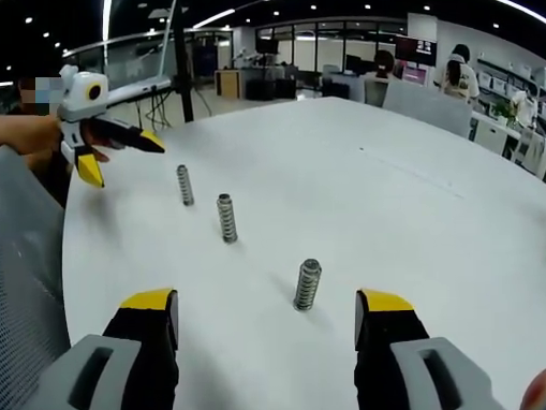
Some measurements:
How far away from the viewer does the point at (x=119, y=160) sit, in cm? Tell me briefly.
The point at (x=119, y=160) sits 45.5 centimetres from the camera.
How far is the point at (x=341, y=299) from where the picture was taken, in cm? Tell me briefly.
The depth of the point at (x=341, y=299) is 18.9 centimetres.
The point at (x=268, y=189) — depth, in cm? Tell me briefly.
The camera is separated from the point at (x=268, y=189) by 34.5 centimetres.
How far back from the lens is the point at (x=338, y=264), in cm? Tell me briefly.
The distance from the camera to the point at (x=338, y=264) is 22.5 centimetres.
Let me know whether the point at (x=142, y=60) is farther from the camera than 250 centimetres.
yes
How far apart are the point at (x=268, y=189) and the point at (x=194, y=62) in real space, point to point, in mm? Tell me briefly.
The point at (x=194, y=62) lies at a distance from the point at (x=268, y=189) of about 6320 millimetres.
